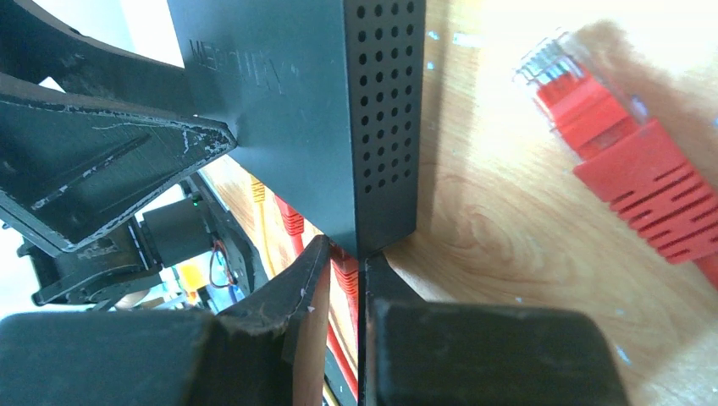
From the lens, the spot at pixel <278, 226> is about 238 mm away.
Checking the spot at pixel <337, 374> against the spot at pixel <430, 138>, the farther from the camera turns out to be the spot at pixel <337, 374>.
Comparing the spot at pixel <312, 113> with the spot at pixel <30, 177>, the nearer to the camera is the spot at pixel <312, 113>.
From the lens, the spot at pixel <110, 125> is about 143 mm away.
